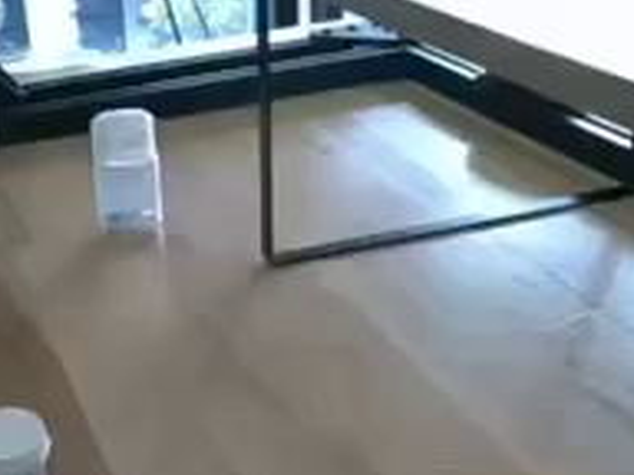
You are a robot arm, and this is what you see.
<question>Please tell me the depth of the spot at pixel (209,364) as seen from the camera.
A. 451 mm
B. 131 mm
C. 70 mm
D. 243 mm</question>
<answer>A</answer>
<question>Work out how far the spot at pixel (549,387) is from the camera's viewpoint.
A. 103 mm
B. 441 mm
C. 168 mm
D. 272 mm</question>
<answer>B</answer>
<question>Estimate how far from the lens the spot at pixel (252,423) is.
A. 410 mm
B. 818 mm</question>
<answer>A</answer>
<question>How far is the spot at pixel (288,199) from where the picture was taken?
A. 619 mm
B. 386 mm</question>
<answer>A</answer>
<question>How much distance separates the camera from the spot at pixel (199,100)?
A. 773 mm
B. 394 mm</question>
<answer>A</answer>
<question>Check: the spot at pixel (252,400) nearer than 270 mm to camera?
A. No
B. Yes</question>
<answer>A</answer>
